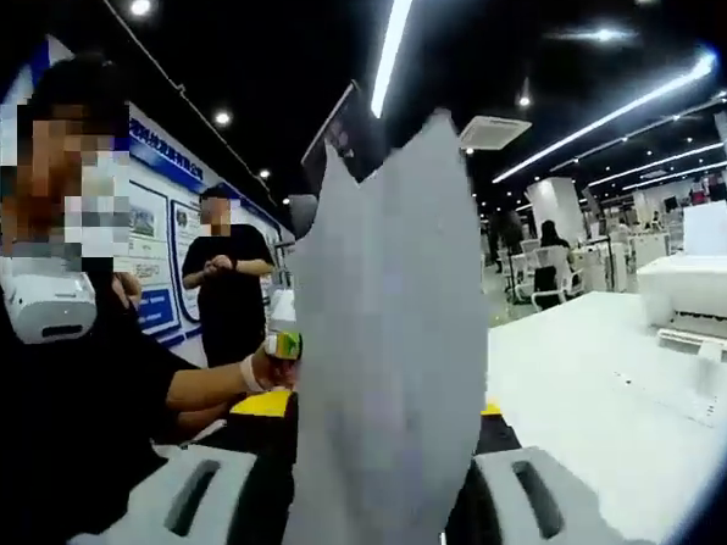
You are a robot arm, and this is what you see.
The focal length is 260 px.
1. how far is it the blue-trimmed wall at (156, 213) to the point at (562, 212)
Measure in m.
Around 6.70 m.
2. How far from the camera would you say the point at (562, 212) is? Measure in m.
Around 4.29 m.
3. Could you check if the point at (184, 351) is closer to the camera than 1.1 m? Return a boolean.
False
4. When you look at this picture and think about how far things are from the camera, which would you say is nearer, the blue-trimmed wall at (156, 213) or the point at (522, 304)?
The blue-trimmed wall at (156, 213).
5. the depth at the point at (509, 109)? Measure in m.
Around 2.46 m.
